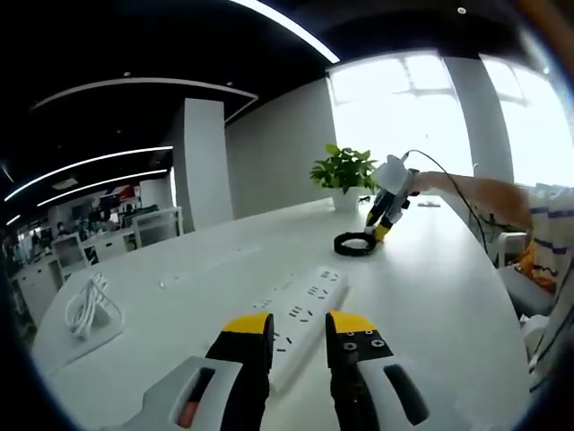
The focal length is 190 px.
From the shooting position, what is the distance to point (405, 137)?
1.74 m

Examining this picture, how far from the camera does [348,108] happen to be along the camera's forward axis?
80.82 inches

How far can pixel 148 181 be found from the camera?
3925 millimetres

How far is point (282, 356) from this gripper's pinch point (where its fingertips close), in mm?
61

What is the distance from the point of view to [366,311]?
0.21 m

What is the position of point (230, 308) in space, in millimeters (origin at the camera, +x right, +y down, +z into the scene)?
(-92, 120, 239)

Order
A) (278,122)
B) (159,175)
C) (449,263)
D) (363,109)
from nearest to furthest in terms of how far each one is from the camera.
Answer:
(449,263)
(363,109)
(278,122)
(159,175)

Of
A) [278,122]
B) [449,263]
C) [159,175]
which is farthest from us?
[159,175]

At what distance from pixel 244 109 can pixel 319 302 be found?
3653 mm

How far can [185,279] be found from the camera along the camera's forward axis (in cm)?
32.9

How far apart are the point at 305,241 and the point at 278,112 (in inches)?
108.99

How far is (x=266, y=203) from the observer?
10.198 ft

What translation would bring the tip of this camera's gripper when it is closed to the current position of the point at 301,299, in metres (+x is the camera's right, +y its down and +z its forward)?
(0.011, 0.038, 0.084)

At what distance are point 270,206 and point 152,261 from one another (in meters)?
2.67

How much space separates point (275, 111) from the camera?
2.62 m

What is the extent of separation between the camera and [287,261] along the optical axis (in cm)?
39.4

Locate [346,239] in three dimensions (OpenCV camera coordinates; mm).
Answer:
(128, 38, 451)

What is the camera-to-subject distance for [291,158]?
266.0cm

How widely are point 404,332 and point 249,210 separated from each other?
3384 millimetres

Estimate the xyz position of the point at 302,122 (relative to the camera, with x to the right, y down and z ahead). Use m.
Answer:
(0.117, -1.442, 2.418)

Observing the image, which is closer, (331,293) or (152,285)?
(331,293)

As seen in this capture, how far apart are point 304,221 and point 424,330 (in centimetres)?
67.2

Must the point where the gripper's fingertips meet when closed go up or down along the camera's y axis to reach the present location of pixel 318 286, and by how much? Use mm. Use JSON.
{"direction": "down", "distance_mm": 31}

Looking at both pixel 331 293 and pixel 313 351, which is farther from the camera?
pixel 331 293

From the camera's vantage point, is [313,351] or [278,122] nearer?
[313,351]

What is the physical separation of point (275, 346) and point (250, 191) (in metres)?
3.30

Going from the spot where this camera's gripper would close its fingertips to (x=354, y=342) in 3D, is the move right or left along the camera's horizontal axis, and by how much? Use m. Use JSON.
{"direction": "right", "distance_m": 0.030}
